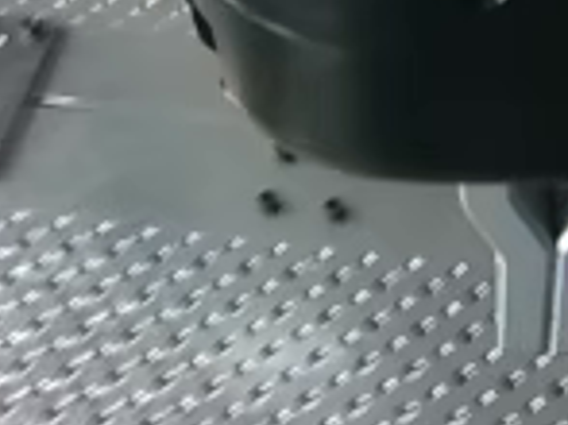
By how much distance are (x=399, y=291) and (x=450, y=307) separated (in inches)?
0.90

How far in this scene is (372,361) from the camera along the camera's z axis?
481 mm

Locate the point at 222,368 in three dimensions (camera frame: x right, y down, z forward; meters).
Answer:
(-0.025, 0.064, 0.488)

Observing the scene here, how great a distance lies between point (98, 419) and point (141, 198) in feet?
0.36

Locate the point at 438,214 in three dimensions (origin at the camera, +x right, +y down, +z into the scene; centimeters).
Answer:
(6.8, 0.1, 51.8)

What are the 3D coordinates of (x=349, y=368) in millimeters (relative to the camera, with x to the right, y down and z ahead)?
(26, 64, 478)

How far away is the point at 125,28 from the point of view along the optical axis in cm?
61.3

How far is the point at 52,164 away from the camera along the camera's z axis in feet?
1.86

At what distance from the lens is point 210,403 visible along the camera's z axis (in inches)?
18.87

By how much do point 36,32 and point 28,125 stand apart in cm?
5.7

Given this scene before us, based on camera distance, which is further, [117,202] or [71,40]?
[71,40]

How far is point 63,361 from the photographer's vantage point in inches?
19.77

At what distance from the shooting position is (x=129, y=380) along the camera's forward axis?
492 mm

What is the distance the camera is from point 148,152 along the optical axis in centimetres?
56.4

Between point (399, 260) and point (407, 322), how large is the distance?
3.2 cm

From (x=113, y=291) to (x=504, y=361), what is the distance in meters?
0.17

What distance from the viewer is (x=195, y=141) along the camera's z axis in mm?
564

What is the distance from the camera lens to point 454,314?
1.605ft

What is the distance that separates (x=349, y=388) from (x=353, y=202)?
0.308 ft
